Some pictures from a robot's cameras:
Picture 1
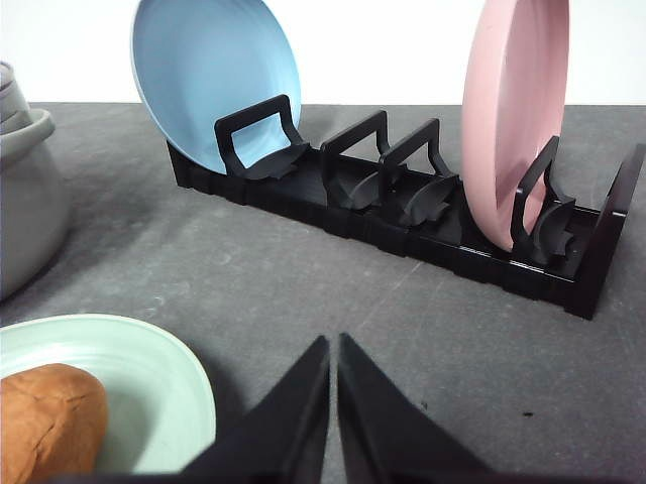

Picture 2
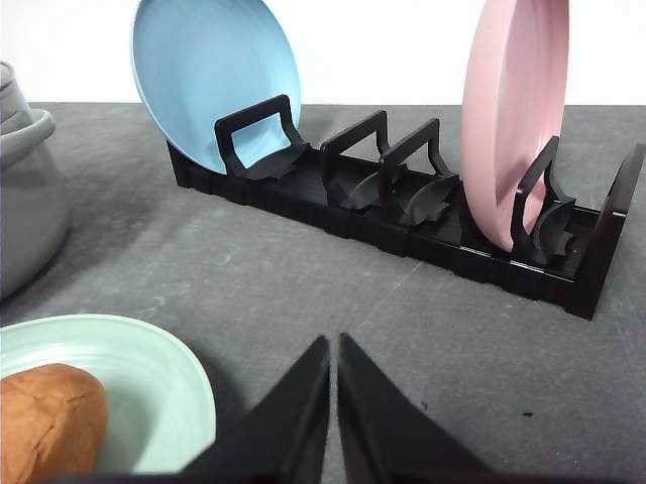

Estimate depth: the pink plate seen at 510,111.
about 34.7 cm

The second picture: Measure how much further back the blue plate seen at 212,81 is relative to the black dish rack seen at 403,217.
about 10.9 cm

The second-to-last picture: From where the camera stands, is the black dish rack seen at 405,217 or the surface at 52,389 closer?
the surface at 52,389

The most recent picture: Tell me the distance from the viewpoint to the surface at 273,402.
about 8.7 cm

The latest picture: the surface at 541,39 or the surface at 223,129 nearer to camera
the surface at 541,39

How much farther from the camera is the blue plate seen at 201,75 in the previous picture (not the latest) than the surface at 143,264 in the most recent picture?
9.2 cm

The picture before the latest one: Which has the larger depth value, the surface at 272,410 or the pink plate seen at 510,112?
the pink plate seen at 510,112

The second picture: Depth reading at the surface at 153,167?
about 53.4 cm

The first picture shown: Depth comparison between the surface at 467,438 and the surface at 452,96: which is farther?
the surface at 452,96

